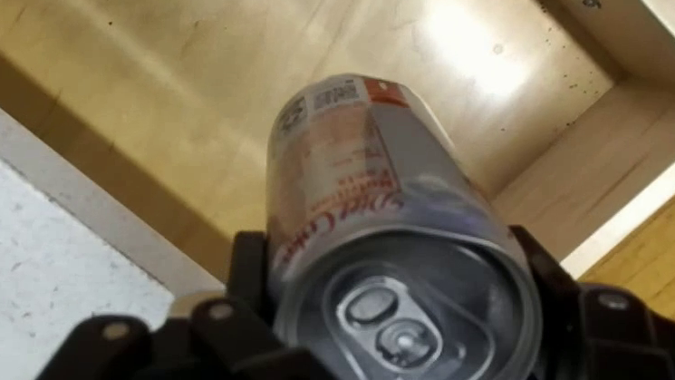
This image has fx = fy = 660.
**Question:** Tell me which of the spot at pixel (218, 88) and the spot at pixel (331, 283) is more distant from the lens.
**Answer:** The spot at pixel (218, 88) is deeper.

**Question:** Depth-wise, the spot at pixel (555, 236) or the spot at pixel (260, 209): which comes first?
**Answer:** The spot at pixel (555, 236) is closer.

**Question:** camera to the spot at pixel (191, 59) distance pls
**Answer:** Looks like 36.1 cm.

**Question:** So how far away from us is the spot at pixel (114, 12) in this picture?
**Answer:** It's about 34.9 cm away.

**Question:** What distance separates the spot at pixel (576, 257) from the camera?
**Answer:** About 31.1 cm.

